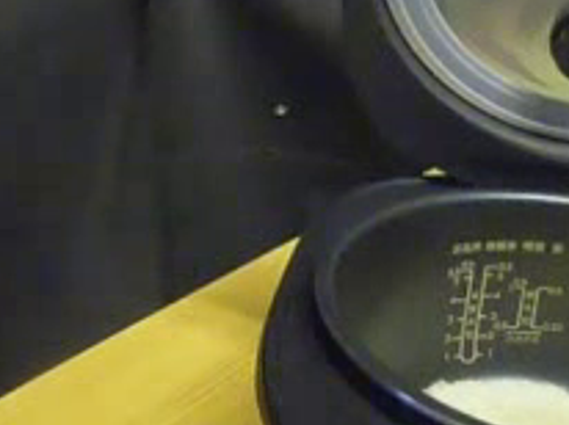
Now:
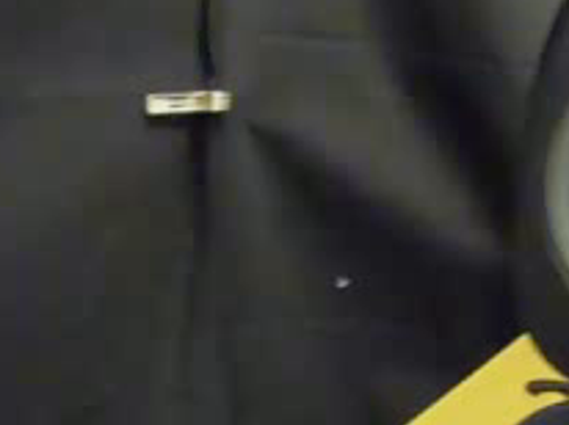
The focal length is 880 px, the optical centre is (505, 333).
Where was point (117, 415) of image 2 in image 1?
[47, 241]
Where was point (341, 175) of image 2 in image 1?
[283, 6]
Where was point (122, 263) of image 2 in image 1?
[60, 92]
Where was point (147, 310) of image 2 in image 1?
[83, 139]
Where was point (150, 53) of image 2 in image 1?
out of view
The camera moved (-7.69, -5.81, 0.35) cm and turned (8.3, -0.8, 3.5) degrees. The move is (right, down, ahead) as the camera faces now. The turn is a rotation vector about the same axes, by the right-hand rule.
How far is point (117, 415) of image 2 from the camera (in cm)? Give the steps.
In image 1: (47, 241)
Lens distortion: too large to triangulate
Depth ≈ 90.1 cm
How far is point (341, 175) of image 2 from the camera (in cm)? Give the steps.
In image 1: (283, 6)
Lens distortion: too large to triangulate
Depth ≈ 92.8 cm
